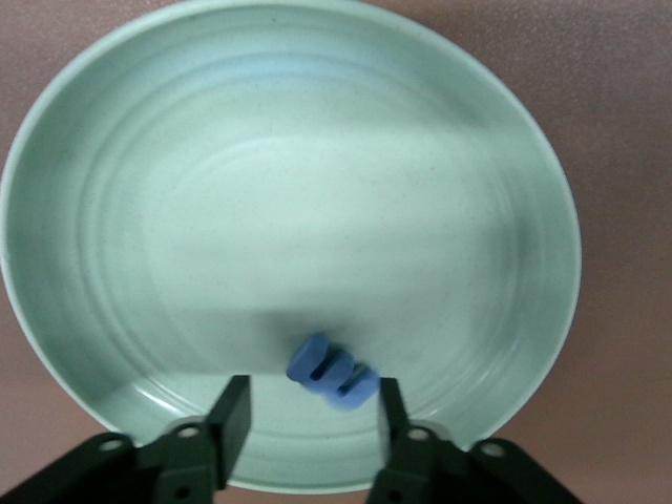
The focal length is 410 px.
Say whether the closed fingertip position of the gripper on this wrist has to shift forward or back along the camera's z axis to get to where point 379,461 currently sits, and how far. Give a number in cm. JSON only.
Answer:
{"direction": "forward", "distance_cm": 2.6}

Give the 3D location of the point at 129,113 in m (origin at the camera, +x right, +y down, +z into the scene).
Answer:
(-0.068, -0.046, 0.131)

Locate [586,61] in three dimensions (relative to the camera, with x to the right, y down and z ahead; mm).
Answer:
(81, -64, 133)

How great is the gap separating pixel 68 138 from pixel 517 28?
14.6 cm

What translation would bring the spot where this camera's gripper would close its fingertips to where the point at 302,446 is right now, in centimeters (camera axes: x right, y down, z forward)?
(-0.7, 3.1, 3.4)

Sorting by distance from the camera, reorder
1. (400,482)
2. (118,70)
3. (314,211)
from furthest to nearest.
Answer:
(314,211), (118,70), (400,482)

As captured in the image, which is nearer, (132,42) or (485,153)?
(132,42)

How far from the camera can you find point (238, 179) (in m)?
0.147

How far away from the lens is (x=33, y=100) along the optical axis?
13.9cm

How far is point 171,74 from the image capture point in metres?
0.124

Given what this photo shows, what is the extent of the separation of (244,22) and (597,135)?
0.408 ft

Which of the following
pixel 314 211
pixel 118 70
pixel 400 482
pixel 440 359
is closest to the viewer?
pixel 400 482

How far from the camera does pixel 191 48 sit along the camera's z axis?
11.7 cm

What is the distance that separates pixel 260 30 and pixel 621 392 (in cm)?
22.4

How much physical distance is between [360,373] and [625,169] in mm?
132

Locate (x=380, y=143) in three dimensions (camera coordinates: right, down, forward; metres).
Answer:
(0.014, -0.039, 0.140)

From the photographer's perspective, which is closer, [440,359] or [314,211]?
[314,211]

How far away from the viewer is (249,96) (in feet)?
0.435

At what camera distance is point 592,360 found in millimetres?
190

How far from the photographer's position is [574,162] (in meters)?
0.148

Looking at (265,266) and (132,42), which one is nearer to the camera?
(132,42)

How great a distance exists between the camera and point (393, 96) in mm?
130

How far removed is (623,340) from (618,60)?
122 mm

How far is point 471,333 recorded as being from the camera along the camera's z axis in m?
0.171

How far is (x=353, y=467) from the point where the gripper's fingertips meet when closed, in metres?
0.050

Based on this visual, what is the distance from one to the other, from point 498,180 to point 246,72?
8.9cm

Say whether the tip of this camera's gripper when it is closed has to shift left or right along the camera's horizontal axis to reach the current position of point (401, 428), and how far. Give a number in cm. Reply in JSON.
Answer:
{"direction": "right", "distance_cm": 2.9}
